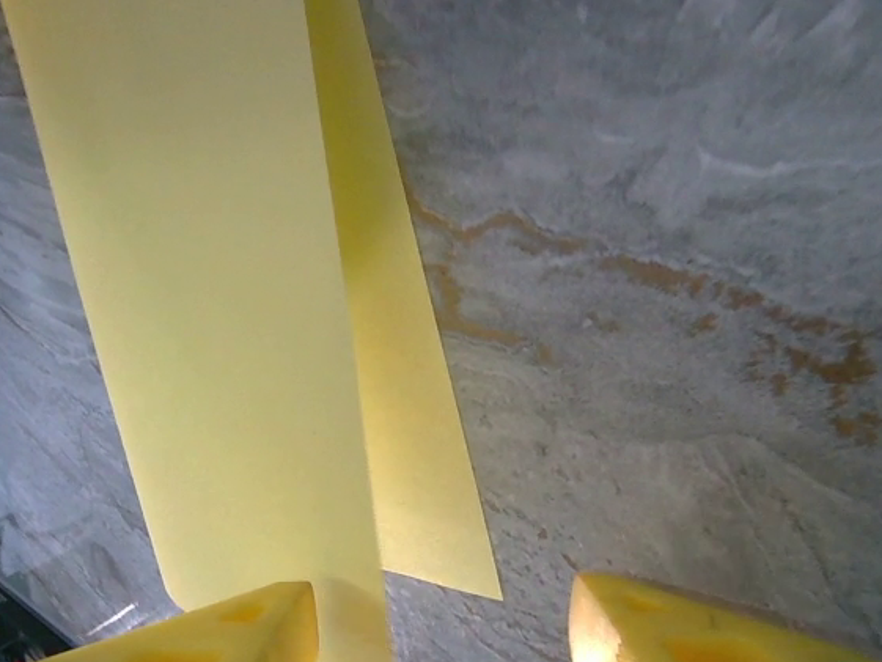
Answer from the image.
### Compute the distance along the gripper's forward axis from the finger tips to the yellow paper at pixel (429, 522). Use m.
0.023

